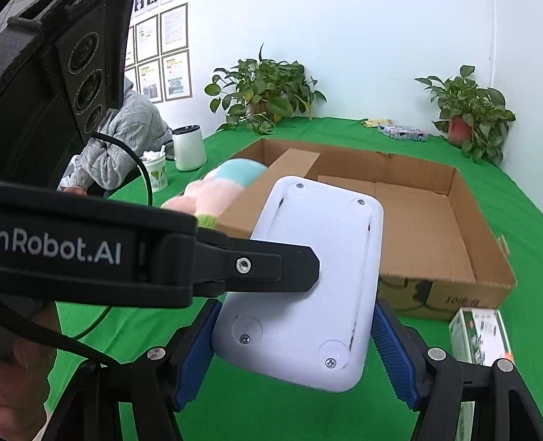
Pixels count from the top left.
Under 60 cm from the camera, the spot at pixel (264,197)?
yes

